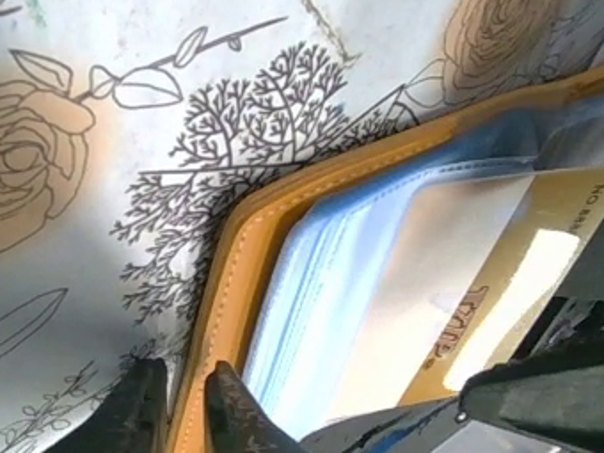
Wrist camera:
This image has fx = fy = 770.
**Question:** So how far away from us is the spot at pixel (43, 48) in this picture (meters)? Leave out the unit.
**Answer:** 0.084

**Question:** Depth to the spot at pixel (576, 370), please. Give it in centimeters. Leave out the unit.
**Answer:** 15.5

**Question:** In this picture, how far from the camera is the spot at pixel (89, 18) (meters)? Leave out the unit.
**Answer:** 0.086

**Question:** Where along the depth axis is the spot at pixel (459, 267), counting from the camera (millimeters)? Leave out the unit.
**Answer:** 181

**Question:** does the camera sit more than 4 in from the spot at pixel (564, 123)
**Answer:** yes

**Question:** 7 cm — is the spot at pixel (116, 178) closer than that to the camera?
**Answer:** no

